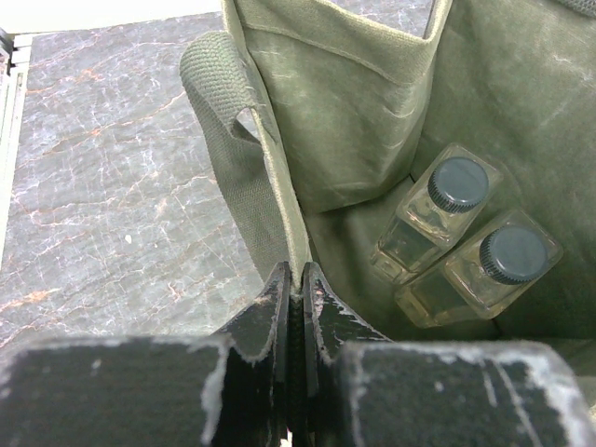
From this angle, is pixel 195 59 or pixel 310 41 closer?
pixel 195 59

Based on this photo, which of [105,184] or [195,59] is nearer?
[195,59]

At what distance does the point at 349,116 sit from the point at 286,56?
6.0cm

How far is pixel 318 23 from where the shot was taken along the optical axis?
0.552 ft

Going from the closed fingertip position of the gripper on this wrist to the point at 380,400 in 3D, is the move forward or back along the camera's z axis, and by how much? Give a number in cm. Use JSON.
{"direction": "back", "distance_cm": 11.6}

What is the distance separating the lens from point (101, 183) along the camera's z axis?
438 millimetres

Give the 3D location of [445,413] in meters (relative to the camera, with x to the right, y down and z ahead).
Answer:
(0.012, 0.016, 0.031)

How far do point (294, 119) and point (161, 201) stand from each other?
252 mm

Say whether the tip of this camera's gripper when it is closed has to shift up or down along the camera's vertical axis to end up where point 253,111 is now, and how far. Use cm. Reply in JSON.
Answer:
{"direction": "up", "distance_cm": 6.1}

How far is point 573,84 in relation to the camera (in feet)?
0.660

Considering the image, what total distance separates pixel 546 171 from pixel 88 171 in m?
0.473

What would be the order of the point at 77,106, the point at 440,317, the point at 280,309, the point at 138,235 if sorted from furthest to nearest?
the point at 77,106
the point at 138,235
the point at 440,317
the point at 280,309

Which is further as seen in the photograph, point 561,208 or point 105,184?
point 105,184

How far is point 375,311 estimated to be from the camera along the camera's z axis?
37.3 cm

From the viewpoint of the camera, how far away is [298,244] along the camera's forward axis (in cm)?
13.7

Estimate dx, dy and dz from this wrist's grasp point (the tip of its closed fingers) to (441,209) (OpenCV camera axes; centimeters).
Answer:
(9.2, -2.8, 8.7)

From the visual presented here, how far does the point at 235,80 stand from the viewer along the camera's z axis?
0.134 metres

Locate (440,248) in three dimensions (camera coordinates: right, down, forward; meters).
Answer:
(0.089, 0.017, 0.237)

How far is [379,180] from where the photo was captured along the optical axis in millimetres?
326

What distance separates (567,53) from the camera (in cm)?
19.7

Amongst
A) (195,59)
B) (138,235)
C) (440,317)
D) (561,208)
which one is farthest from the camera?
(138,235)

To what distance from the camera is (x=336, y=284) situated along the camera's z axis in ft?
1.257

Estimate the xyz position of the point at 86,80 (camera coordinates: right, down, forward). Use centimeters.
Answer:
(-29.5, -19.3, 48.8)

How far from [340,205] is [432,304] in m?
0.130

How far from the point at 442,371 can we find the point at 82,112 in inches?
21.90

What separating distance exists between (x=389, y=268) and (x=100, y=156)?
37.3 cm

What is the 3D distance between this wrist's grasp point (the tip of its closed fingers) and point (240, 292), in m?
0.256
